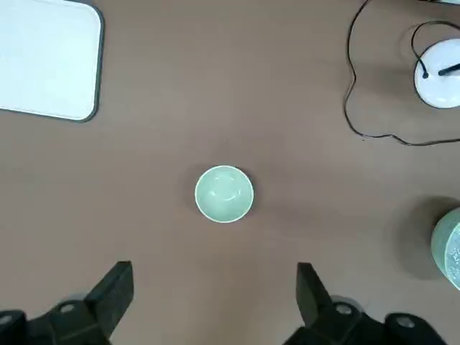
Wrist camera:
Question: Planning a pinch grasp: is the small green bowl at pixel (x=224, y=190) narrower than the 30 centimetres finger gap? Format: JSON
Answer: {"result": true}

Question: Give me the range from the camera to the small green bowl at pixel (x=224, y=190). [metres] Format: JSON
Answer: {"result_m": 0.623}

